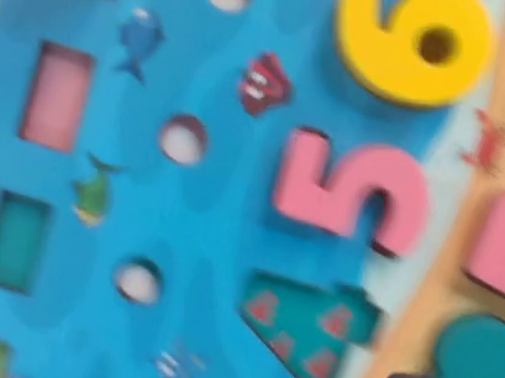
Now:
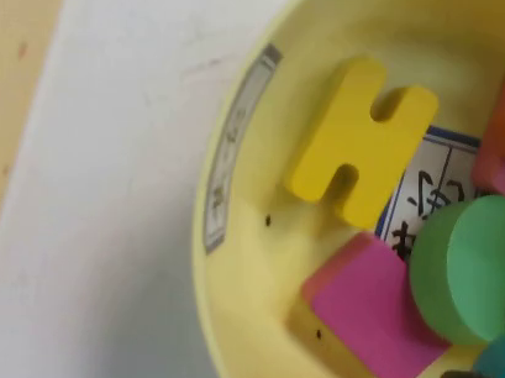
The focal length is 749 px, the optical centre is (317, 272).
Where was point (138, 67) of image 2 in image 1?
out of view
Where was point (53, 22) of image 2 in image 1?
out of view
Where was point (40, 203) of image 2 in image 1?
out of view
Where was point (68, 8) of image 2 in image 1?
out of view
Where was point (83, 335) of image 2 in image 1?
out of view
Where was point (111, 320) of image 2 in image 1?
out of view
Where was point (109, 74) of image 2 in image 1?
out of view
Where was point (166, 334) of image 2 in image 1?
out of view
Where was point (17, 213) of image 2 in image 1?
out of view
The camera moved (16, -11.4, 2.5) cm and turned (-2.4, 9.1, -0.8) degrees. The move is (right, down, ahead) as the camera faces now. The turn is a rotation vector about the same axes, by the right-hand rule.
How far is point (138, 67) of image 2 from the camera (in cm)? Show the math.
Same point in image 1: out of view, so can't triangulate
Depth ≈ 16.3 cm
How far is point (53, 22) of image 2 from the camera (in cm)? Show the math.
Same point in image 1: out of view, so can't triangulate
Depth ≈ 16.0 cm
